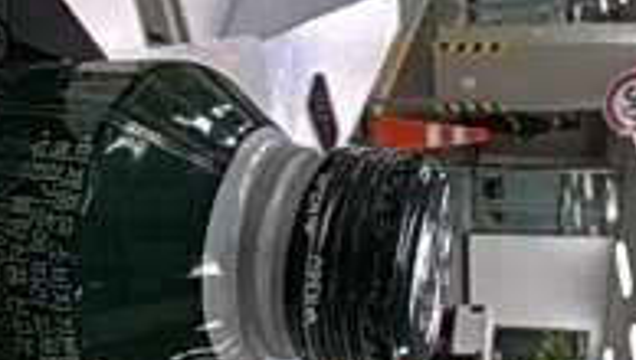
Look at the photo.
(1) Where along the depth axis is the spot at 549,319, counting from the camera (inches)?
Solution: Depth: 422.9 in.
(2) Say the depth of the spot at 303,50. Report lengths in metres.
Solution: It's roughly 1.186 m from the lens.
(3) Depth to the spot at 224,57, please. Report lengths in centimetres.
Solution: Roughly 43.0 cm from the viewpoint.
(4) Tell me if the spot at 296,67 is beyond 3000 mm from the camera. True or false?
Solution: false
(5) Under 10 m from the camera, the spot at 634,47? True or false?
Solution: true
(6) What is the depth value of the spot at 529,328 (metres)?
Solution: 10.814 m, roughly.
